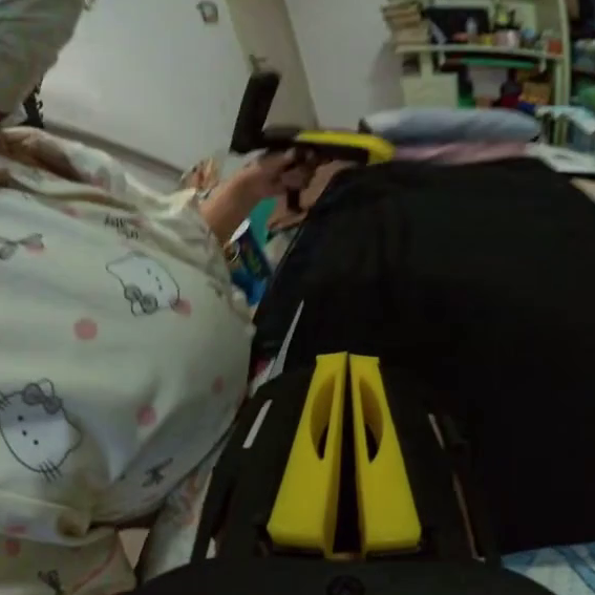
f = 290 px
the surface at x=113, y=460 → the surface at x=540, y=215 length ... 58.3cm
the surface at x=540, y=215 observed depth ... 34.7cm
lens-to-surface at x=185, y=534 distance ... 21.0cm
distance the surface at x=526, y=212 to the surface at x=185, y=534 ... 59.6cm
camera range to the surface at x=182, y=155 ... 193.5cm
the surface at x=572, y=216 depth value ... 33.1cm
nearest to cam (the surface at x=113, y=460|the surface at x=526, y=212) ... the surface at x=113, y=460
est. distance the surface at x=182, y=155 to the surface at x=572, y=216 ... 218.6cm
